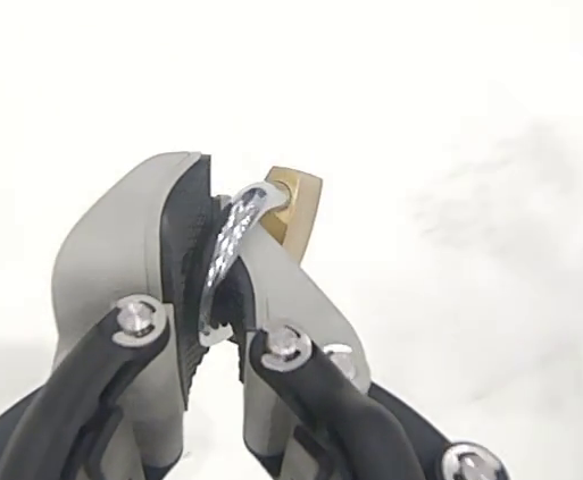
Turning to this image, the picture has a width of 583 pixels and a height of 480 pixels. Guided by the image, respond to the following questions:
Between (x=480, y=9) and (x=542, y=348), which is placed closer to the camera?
(x=542, y=348)

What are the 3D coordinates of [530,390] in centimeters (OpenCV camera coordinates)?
(14.2, 9.0, 34.7)

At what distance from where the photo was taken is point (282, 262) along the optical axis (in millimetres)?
114

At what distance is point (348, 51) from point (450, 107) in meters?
0.08

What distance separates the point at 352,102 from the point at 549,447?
0.24 m

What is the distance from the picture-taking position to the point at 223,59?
29.8 centimetres

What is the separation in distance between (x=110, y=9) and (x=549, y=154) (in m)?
0.30

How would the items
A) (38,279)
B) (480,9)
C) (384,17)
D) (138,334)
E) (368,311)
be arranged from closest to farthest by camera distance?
(138,334) < (38,279) < (368,311) < (384,17) < (480,9)

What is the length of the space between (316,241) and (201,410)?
107mm

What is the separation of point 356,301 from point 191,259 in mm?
204

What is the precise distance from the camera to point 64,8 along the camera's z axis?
0.26m

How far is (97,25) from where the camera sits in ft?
0.89

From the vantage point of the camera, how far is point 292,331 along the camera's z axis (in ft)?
0.31

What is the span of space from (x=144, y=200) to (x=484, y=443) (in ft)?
0.95

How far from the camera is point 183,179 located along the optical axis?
0.372 ft

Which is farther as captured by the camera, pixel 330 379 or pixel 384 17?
pixel 384 17

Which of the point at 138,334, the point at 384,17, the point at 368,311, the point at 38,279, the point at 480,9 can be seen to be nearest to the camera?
the point at 138,334

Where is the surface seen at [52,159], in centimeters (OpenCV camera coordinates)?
(-11.5, -3.9, 24.9)

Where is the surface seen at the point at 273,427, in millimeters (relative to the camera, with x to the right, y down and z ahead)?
(-3, 30, 90)

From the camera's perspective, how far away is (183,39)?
0.29 meters

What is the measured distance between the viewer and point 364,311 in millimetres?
307

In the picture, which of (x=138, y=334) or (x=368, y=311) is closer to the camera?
(x=138, y=334)

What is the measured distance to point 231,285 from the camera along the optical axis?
0.357ft
